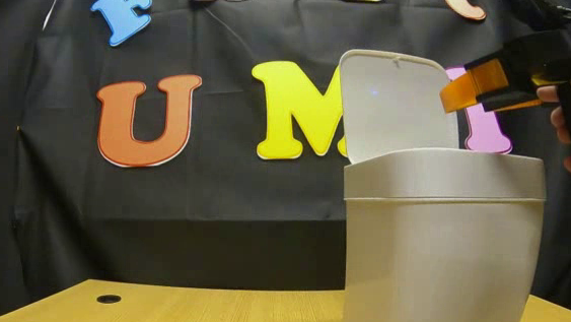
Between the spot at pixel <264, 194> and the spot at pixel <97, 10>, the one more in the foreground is the spot at pixel <264, 194>.
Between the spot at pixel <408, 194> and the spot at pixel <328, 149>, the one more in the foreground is the spot at pixel <408, 194>.
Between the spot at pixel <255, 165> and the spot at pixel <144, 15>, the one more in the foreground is the spot at pixel <255, 165>.
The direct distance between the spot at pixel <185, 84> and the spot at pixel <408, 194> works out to 696 mm.
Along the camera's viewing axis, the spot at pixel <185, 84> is 789 mm out.
